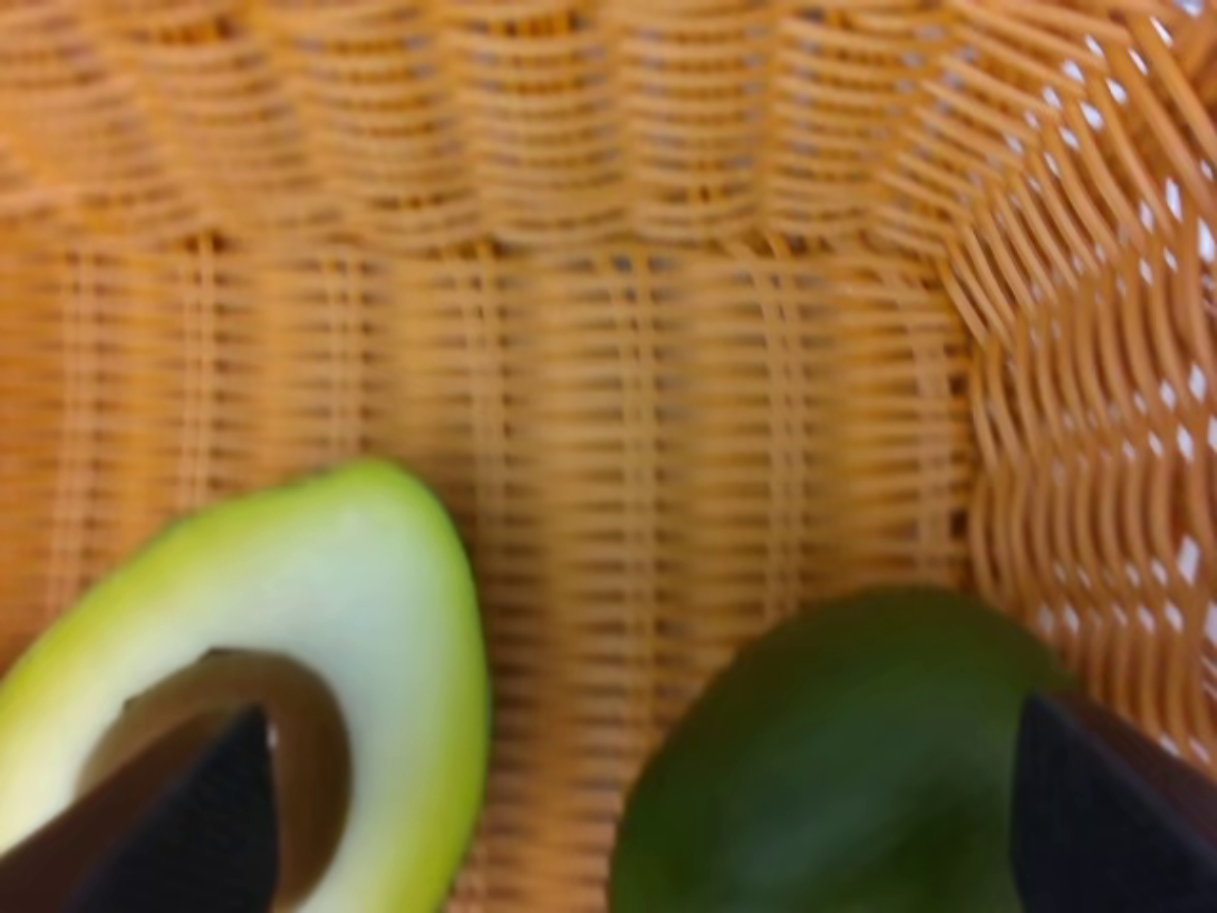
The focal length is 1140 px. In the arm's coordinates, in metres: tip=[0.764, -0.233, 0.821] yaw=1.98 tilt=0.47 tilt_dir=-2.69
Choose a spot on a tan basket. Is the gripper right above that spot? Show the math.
Tan basket: pixel (750, 309)
Spot straight below the gripper: (641, 667)
Error right in the image ≈ 0.021 m
Error up in the image ≈ 0.066 m
Image right, in the arm's axes = (cos(yaw), sin(yaw)) = (cos(1.98), sin(1.98)) = (-0.398, 0.917)
Image up, in the arm's axes = (-sin(yaw), cos(yaw)) = (-0.917, -0.398)
Move = error right × image right + error up × image up = 0.021 × (-0.398, 0.917) + 0.066 × (-0.917, -0.398) = (-0.069, -0.007) m
Goal = tip + move = (0.764, -0.233) + (-0.069, -0.007) = (0.695, -0.240) m
Distance to move = √((-0.069)² + (-0.007)²) = 0.069 m
Lined up (within 0.02 m)? 0.069 ≥ 0.02, so no
